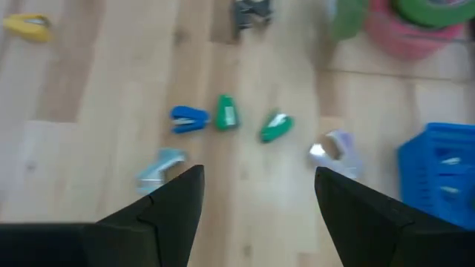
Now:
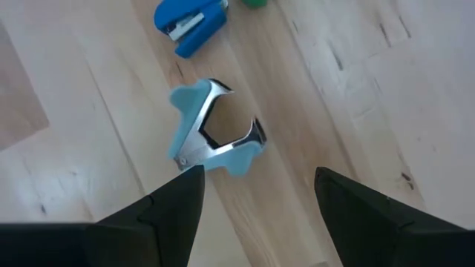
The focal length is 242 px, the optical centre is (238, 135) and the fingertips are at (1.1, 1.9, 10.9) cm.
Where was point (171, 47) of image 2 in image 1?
[170, 126]
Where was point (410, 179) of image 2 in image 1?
[249, 249]
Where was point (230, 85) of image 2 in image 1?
[189, 159]
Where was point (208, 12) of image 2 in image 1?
[198, 122]
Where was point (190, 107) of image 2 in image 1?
[162, 158]
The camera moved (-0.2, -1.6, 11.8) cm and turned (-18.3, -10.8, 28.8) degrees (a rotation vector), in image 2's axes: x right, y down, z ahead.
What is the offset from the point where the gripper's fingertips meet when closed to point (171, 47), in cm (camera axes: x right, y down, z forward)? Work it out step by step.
Same point in image 1: (170, 126)
Lens distortion: small
Corrected for the turn = (170, 126) rotated by (18.3, 10.8, -28.8) degrees = (199, 74)
Disparity in x = 199 - 171 = 28 px
Pixels from centre = 199 - 238 = -39 px
Depth = (focal length · move right - pixels from centre · move ahead) / disparity = (242 · (-0.2) - (-39) · 11.8) / 28 = (-48.4 - (-460.2)) / 28 = 411.8 / 28 = 14.7 cm
Right of the camera = (x - centre x) · depth / focal length = (171 - 238) · 14.7 / 242 = -4.1 cm
Down from the camera = (y - centre y) · depth / focal length = (47 - 135) · 14.7 / 242 = -5.3 cm
From the fingertips = (right, down, depth) - fingertips = (-4.1, -5.3, 14.7) - (1.1, 1.9, 10.9) = (-5.2, -7.2, 3.8) cm
Between the fingers? no
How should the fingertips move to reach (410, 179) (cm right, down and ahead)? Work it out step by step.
Same point in image 1: (249, 249)
Lens distortion: small
Corrected for the turn = (249, 249) rotated by (18.3, 10.8, -28.8) degrees = (325, 141)
Disparity in x = 325 - 410 = -85 px
Pixels from centre = 325 - 238 = 87 px
Depth = (focal length · move right - pixels from centre · move ahead) / disparity = (242 · (-0.2) - 87 · 11.8) / (-85) = (-48.4 - 1026.6) / (-85) = -1075 / (-85) = 12.6 cm
Right of the camera ≈ 9.1 cm
Down from the camera ≈ 2.4 cm
From the fingertips = (right, down, depth) - fingertips = (9.1, 2.4, 12.6) - (1.1, 1.9, 10.9) = (8.0, 0.5, 1.7) cm
Between the fingers? no
